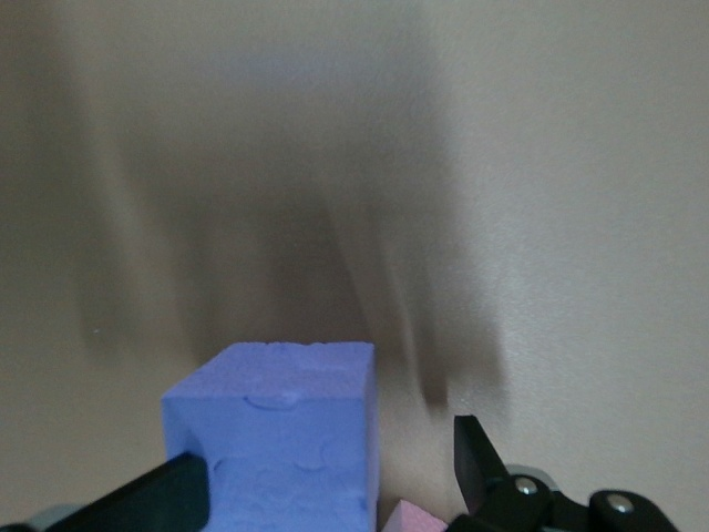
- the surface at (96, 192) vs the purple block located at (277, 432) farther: the surface at (96, 192)
